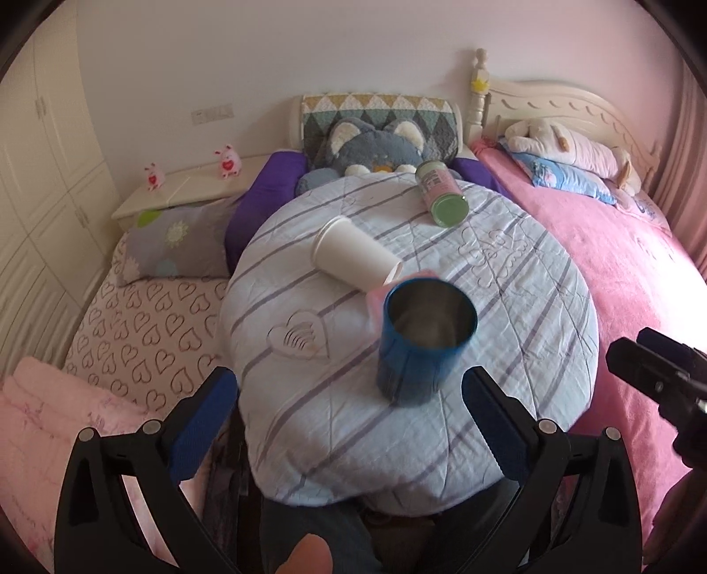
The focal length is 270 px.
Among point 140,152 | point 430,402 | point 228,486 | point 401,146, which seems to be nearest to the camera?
point 430,402

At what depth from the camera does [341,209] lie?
45.9 centimetres

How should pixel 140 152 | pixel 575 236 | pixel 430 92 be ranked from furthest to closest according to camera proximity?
pixel 140 152 → pixel 430 92 → pixel 575 236

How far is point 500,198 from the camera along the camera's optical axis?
0.492 m

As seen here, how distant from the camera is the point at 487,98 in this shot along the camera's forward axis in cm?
94.9

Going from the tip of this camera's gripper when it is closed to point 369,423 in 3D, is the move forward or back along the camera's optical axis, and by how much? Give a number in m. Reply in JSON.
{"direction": "forward", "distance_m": 0.100}

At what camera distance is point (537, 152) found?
0.893 meters

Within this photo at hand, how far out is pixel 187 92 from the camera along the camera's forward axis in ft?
3.177

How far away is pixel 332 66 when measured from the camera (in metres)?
0.942

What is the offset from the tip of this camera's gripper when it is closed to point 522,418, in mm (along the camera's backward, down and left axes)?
(61, 7, -58)

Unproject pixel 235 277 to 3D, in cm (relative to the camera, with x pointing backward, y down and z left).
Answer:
(-36.8, -2.0, 16.1)

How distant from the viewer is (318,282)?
345mm

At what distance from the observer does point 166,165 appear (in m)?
1.279

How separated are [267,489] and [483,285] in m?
0.413

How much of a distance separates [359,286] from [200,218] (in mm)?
943

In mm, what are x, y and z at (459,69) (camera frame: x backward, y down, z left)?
(-892, -1055, -535)

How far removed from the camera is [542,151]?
0.883 metres

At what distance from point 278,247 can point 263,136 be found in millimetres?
1160

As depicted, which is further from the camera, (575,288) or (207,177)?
(207,177)

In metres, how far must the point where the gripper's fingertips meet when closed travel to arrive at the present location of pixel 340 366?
0.146

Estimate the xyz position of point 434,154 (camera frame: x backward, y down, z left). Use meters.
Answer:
(-1.026, -0.587, -0.373)

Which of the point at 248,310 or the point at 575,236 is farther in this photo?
the point at 575,236

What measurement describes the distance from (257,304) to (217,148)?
1374 millimetres

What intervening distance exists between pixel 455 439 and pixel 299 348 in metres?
0.185

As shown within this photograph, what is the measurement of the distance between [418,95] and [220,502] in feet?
5.555

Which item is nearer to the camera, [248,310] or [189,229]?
[248,310]

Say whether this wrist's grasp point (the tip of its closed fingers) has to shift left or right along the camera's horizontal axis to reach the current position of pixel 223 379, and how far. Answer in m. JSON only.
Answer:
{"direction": "left", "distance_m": 0.050}
